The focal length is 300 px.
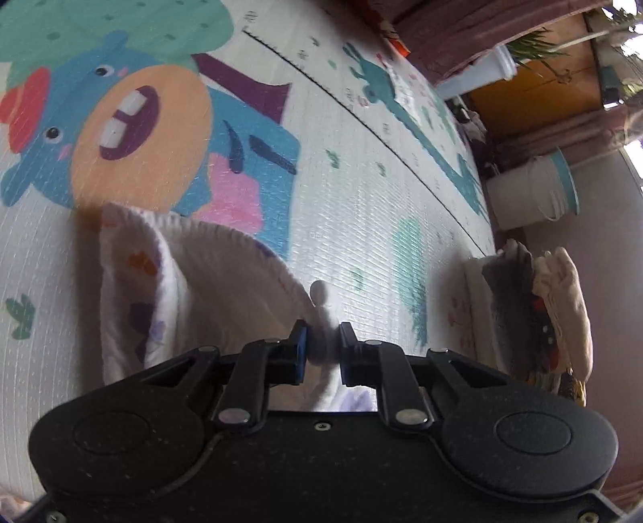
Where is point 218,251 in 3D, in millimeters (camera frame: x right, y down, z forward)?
(-60, -5, 165)

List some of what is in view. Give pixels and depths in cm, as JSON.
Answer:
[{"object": "play mat", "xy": [362, 225], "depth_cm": 34.5}]

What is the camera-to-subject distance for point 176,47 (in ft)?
0.676

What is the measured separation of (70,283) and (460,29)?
0.688 m

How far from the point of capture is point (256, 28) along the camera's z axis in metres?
0.298

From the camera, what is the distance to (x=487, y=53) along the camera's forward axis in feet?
1.400

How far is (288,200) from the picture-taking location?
0.268 m

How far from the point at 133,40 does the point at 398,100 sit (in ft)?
1.822

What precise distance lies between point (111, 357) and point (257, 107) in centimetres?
25.4

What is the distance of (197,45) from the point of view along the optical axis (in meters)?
0.225

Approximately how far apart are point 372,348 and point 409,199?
0.410 meters

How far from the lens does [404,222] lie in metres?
0.432

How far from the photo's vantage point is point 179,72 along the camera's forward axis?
0.205 meters

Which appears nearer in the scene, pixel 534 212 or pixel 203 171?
pixel 203 171

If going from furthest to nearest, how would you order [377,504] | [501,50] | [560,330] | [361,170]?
[501,50]
[560,330]
[361,170]
[377,504]

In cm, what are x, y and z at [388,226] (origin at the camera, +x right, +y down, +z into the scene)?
(8.9, -4.6, 39.3)

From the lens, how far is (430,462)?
0.155ft

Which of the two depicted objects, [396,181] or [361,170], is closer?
[361,170]
